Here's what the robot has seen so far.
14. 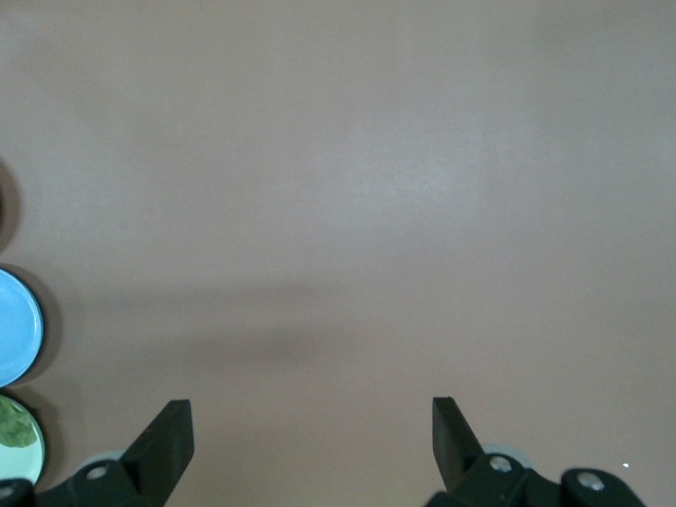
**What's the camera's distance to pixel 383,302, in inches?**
25.2 inches

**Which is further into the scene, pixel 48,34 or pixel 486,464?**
pixel 48,34

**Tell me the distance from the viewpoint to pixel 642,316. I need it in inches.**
25.2 inches

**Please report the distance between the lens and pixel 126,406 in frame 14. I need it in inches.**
25.8 inches

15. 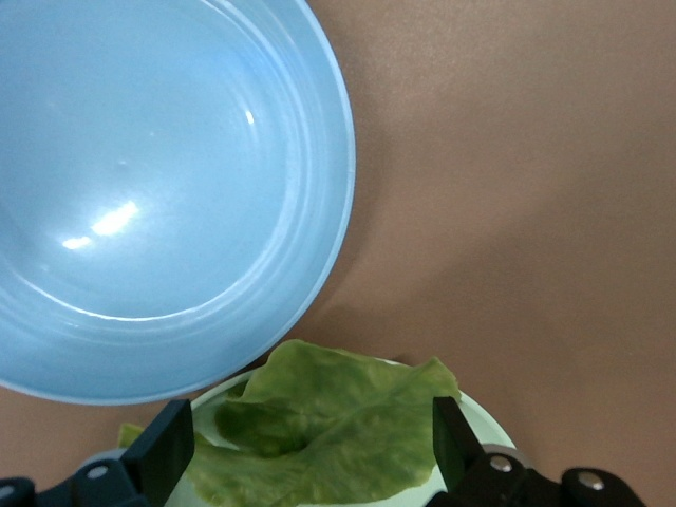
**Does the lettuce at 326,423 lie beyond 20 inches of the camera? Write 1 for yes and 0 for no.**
0

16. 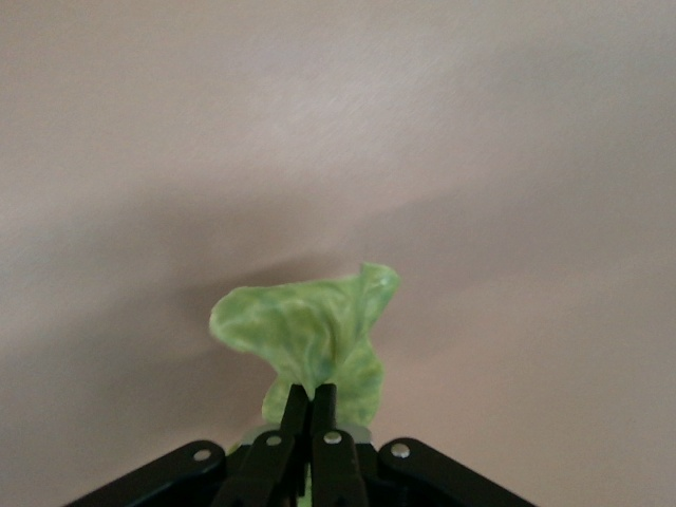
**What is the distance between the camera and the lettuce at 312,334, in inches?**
6.2 inches

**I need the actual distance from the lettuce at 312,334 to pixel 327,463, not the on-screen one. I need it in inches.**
2.3 inches

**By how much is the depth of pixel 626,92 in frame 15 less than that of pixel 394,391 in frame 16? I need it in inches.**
3.1 inches

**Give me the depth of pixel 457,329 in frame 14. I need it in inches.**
25.3 inches

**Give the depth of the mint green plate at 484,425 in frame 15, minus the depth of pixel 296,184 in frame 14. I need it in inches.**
-17.5 inches

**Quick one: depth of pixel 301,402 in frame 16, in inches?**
5.6 inches

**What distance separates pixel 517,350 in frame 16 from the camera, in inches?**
10.8 inches

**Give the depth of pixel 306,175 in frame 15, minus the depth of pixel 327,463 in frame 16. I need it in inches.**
2.9 inches

